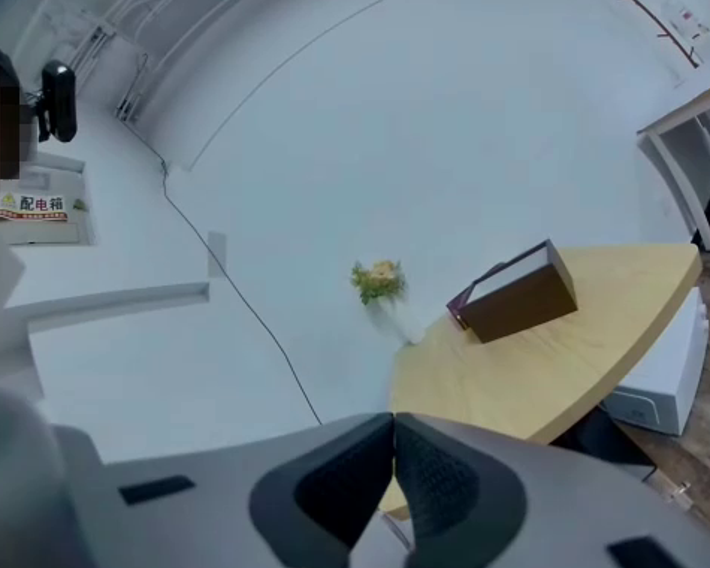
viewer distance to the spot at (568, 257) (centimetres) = 39.0
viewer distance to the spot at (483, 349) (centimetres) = 39.4
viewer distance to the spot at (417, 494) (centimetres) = 7.0
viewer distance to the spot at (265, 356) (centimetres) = 93.3
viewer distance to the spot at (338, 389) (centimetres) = 87.4
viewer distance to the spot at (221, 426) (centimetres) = 67.9
